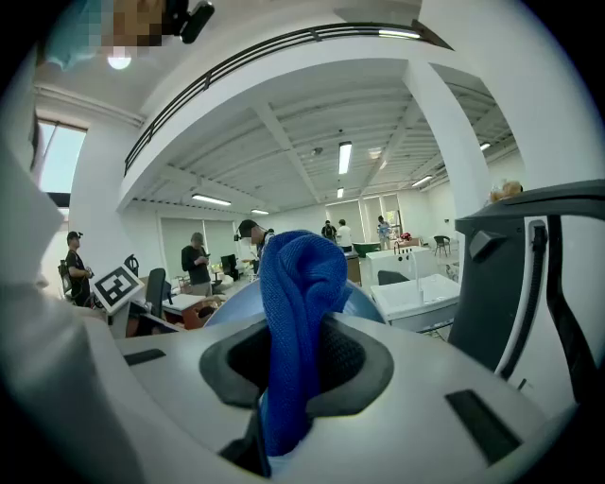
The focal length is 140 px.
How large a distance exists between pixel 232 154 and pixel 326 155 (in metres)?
1.81

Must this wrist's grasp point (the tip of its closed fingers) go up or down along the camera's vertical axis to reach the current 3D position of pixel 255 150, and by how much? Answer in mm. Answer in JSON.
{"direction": "up", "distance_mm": 1564}

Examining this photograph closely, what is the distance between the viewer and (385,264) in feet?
9.38

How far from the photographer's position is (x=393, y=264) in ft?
9.22

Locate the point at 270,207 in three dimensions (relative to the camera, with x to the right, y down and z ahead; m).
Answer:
(-1.116, -1.200, 5.169)

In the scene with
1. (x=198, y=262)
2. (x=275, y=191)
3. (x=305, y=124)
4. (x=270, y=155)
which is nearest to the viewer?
(x=305, y=124)

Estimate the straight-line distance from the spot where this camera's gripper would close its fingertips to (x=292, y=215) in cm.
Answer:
551.1

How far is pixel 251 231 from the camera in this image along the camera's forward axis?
4.599 ft

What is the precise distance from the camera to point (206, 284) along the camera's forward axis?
207.2cm

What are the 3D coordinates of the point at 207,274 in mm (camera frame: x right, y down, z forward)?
(-1583, 593, 2135)

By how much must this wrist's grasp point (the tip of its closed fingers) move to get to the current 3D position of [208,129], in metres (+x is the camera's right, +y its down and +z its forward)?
(-0.993, -1.243, 1.047)

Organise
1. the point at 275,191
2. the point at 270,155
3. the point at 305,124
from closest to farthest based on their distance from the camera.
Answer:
the point at 305,124 → the point at 270,155 → the point at 275,191

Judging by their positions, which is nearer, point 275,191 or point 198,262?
point 198,262

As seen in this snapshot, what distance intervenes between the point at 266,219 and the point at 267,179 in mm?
2527

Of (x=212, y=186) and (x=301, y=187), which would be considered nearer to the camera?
(x=212, y=186)

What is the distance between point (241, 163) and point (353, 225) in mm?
4257

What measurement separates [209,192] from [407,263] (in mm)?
5103

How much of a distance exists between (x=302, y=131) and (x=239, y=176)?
5.720 ft

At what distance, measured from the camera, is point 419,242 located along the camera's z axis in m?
3.77

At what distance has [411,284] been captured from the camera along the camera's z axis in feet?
3.35

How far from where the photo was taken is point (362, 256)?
5.11m

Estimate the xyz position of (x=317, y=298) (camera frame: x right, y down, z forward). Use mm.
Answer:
(11, 38, 89)

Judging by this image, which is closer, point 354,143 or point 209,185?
point 354,143

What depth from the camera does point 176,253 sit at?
135.01 inches

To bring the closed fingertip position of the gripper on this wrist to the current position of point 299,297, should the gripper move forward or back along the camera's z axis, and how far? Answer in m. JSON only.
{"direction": "back", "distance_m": 0.022}

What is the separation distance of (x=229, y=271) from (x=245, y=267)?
2.198 ft

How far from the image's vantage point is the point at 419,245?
376.3 centimetres
